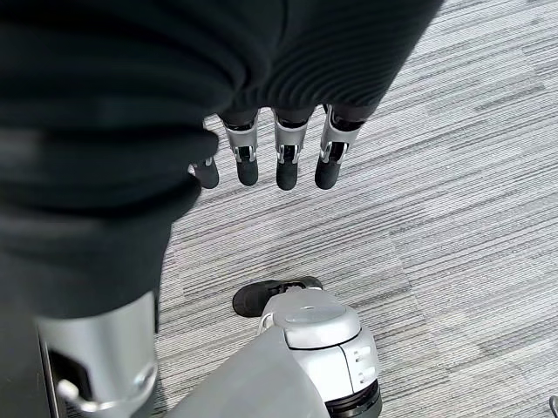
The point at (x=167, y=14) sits 1.8 inches from the camera.
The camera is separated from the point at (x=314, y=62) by 3.0 inches.
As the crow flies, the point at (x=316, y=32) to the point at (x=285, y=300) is 12.0 inches.
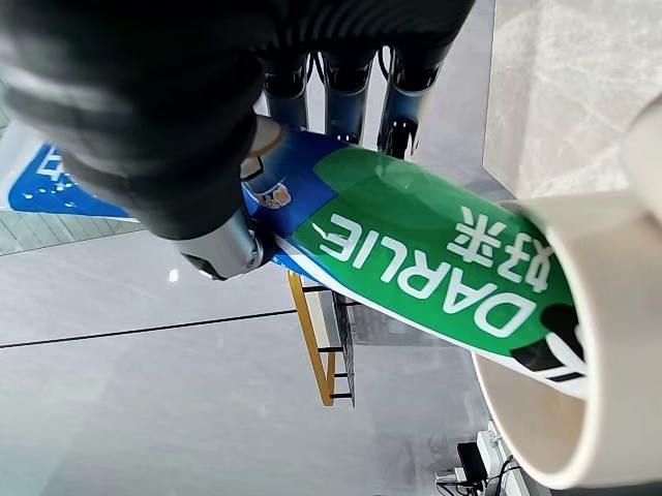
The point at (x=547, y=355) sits 4.1 inches from the camera.
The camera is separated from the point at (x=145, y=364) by 26.5 inches.
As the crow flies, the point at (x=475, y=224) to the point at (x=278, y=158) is 2.9 inches.
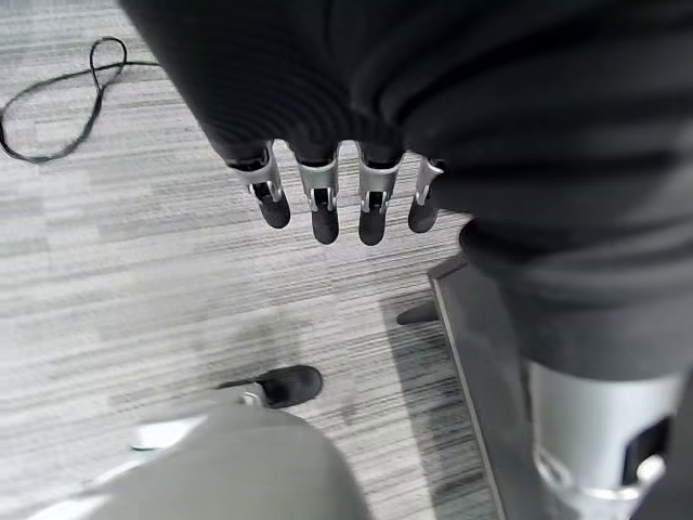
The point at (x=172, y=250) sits 23.3 inches from the camera.
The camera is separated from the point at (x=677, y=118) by 1.5 inches.
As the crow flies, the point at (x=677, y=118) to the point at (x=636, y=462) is 2.5 inches.
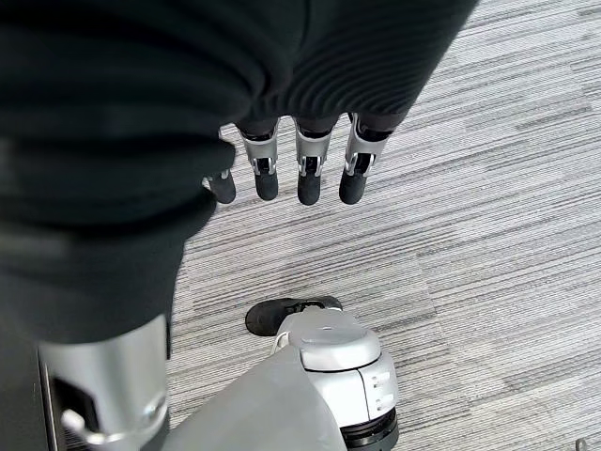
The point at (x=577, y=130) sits 21.1 inches from the camera.
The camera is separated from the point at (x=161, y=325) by 2.9 inches.
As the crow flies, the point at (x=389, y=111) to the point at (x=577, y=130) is 26.9 inches.
